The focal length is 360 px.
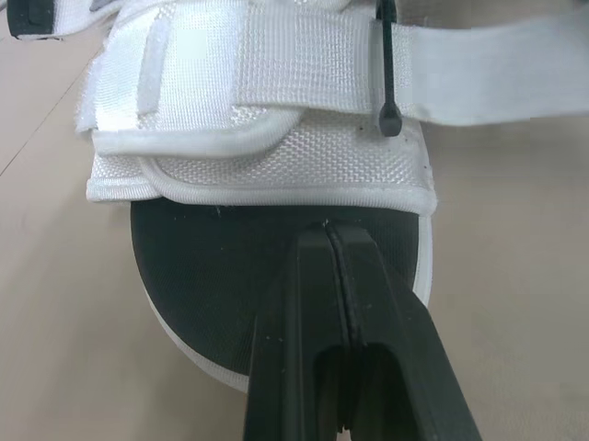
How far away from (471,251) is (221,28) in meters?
0.090

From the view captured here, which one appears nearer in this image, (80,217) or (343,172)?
(343,172)

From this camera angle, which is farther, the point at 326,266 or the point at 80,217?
the point at 80,217

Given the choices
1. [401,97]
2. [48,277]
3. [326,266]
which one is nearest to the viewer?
[326,266]

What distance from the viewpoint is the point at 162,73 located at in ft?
0.314

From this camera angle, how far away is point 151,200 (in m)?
0.118

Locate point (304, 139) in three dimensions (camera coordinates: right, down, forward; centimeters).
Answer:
(0.2, -2.2, 9.7)

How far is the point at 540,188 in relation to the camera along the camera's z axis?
10.2cm

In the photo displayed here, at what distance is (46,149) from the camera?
182 millimetres

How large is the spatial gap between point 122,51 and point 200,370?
0.094 metres

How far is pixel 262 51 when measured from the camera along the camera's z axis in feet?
0.266

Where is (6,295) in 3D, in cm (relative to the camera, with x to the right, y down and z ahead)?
(-10.6, 2.7, 13.1)

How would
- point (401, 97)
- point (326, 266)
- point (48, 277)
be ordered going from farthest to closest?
point (48, 277) → point (401, 97) → point (326, 266)

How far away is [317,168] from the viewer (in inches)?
3.74

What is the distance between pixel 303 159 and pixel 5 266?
0.128 m

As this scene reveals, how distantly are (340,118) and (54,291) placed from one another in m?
0.113

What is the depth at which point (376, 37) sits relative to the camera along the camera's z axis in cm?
9.0

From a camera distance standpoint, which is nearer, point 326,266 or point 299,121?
point 326,266

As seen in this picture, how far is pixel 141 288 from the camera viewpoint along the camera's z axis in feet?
0.349

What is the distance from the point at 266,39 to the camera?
81 millimetres

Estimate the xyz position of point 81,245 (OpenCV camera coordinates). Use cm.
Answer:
(-7.9, 0.9, 13.1)
